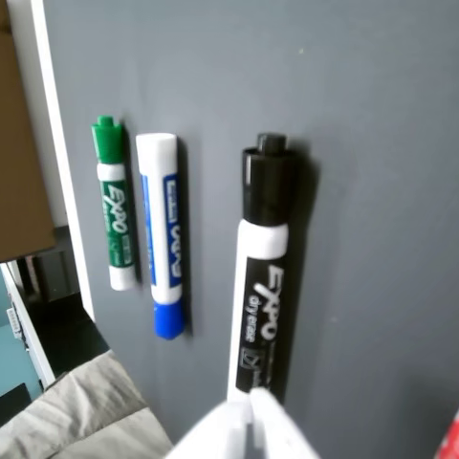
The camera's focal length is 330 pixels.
**width check, the blue marker near (157, 148) vs 27 millimetres: is it wider
True or false?**
false

**Not the pixel distance, the real one: how far is the green marker near (106, 134) from the blue marker near (157, 148)? [millimeters] Tell me briefly.**
About 62 millimetres, straight-line.

**Which is nearer in depth, the blue marker near (157, 148) or the green marker near (106, 134)? Answer in a sentence.**
I'd say the blue marker.

